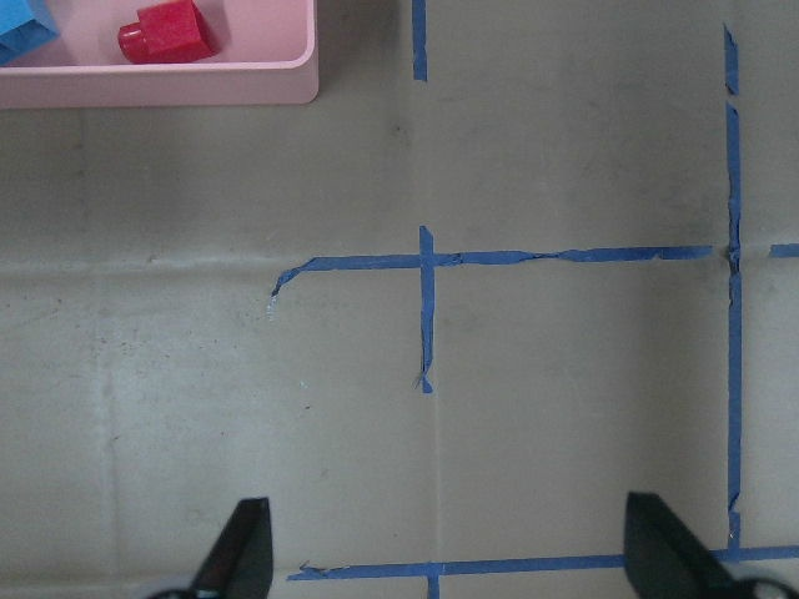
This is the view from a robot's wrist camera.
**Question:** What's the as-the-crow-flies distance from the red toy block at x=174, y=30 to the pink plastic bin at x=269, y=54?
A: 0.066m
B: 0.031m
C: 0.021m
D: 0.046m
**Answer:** A

